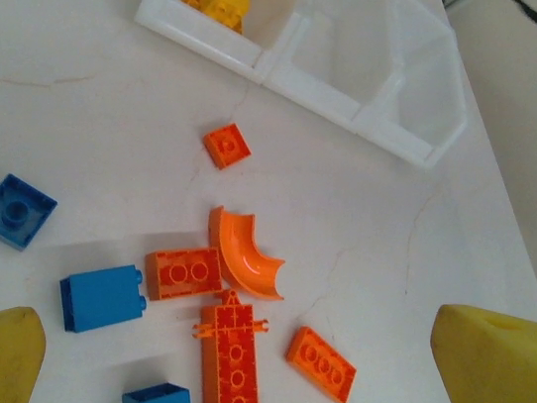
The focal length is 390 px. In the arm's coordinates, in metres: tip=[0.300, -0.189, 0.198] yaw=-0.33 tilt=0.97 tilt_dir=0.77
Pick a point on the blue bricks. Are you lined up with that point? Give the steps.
Blue bricks: pixel (103, 298)
Going straight down, the gripper lands at: (85, 333)
Offset right in the picture ≈ 0.008 m
Offset up in the picture ≈ 0.019 m
Picture right, in the arm's axes = (cos(yaw), sin(yaw)) = (cos(-0.33), sin(-0.33)) = (0.946, -0.324)
Picture up, in the arm's axes = (-sin(yaw), cos(yaw)) = (0.324, 0.946)
Move = offset right · picture right + offset up · picture up = 0.008 · (0.946, -0.324) + 0.019 · (0.324, 0.946) = (0.014, 0.015) m
Goal = tip + move = (0.300, -0.189) + (0.014, 0.015) = (0.314, -0.174) m
Length of the move = √(0.014² + 0.015²) = 0.021 m
Lined up (within 0.02 m)? 0.021 ≥ 0.02, so no
